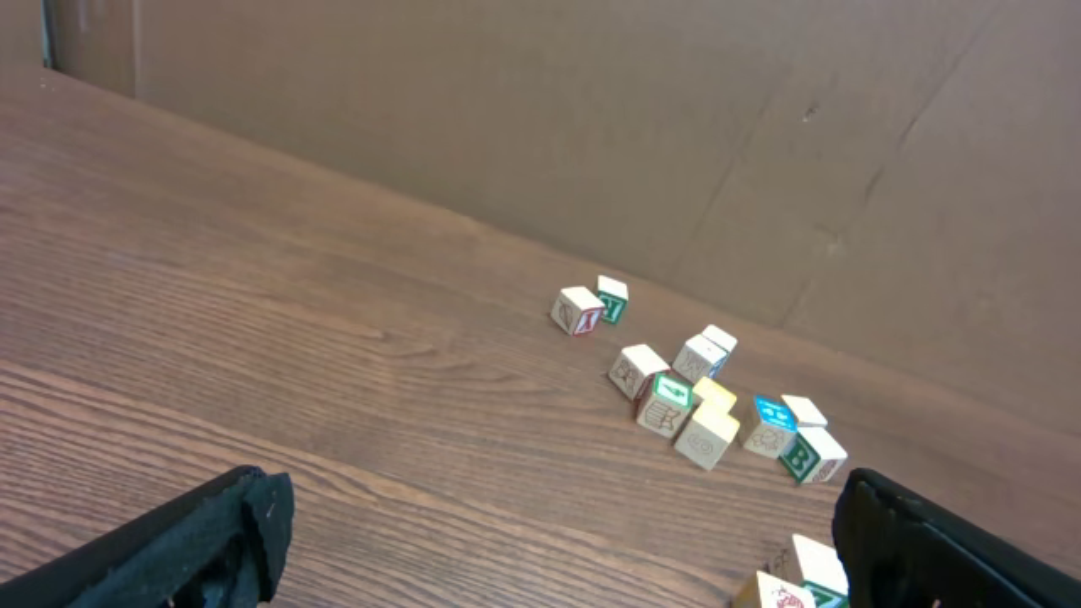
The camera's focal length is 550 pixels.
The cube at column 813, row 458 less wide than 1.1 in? No
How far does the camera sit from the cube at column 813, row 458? 402 mm
